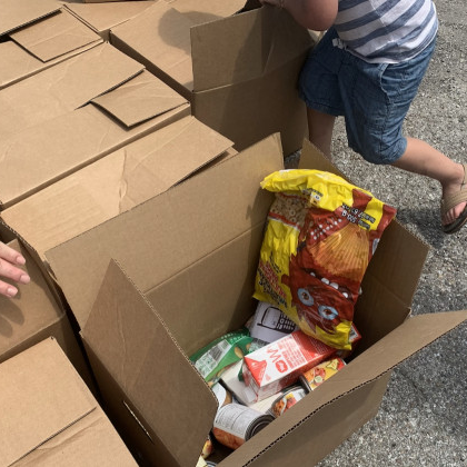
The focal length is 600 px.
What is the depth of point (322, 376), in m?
1.353
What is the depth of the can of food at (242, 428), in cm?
127.3
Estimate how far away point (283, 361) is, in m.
1.347
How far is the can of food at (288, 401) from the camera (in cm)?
130.0
